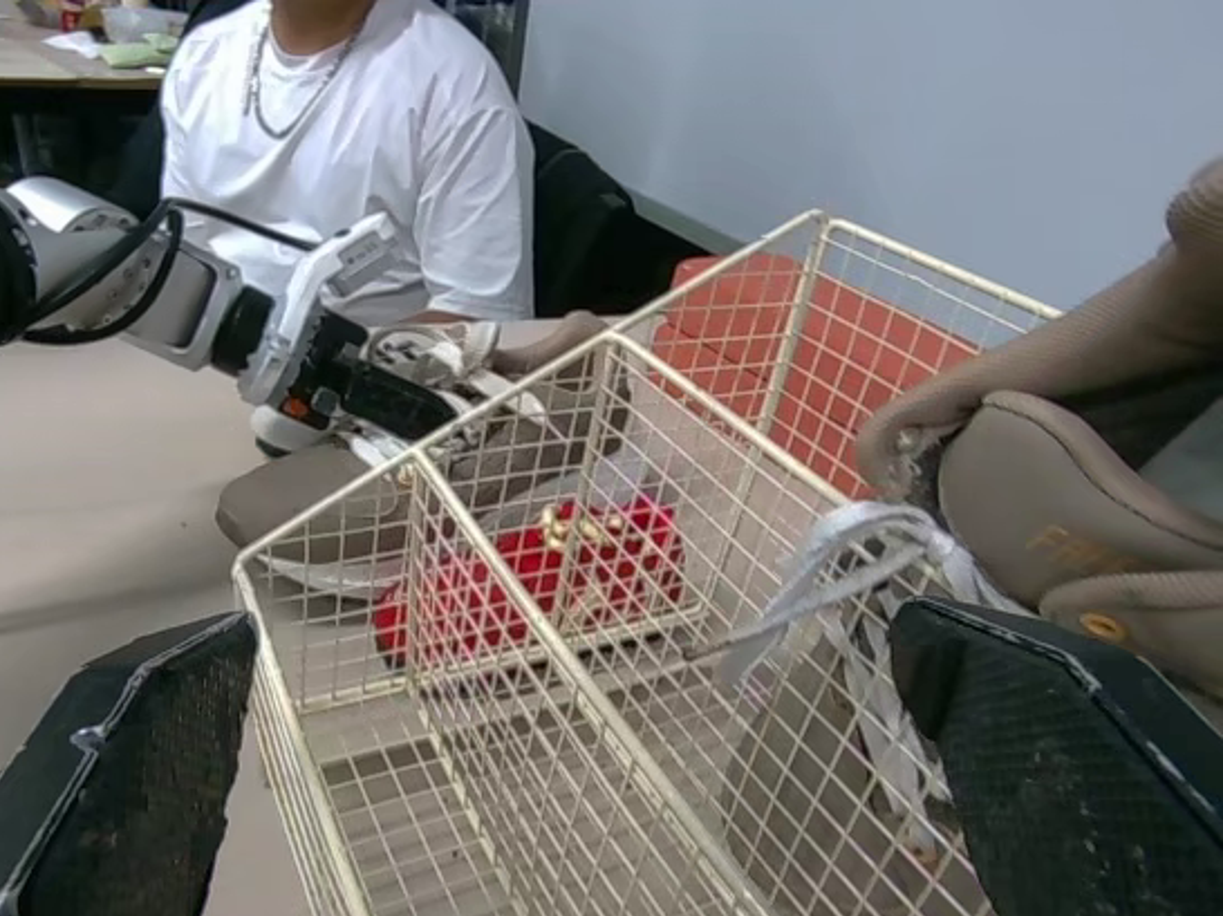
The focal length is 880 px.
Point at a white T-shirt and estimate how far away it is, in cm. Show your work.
Position in the image: (352, 137)
Endpoints: (162, 163), (531, 163)
Size in pixels = 531 − 162 = 369 px
Actual size ≈ 38.6 cm
Depth = focal length × actual size ÷ size in pixels = 880 × 38.6 ÷ 369 = 92.1 cm
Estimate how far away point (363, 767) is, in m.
0.356
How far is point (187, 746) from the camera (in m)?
0.081
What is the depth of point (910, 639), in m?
0.095
